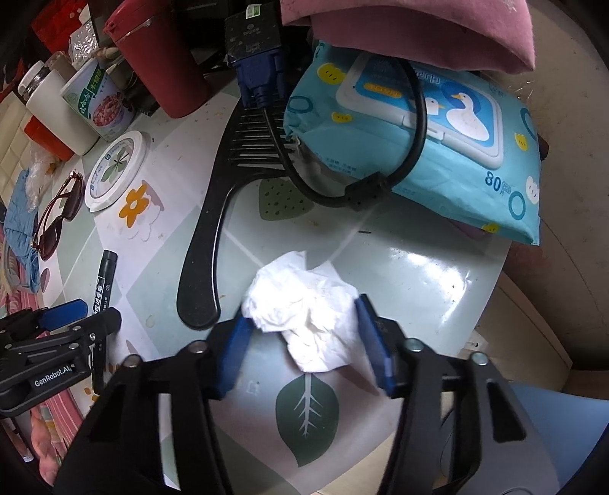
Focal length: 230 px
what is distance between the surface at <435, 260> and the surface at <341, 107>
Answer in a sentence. The segment joining the surface at <435, 260> and the surface at <341, 107> has a length of 102 millimetres.
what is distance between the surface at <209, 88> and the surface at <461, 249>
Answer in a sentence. The segment joining the surface at <209, 88> and the surface at <461, 249> has a length of 284 millimetres.
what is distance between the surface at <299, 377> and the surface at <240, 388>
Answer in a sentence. The segment joining the surface at <299, 377> and the surface at <240, 388> has a length of 37 millimetres.
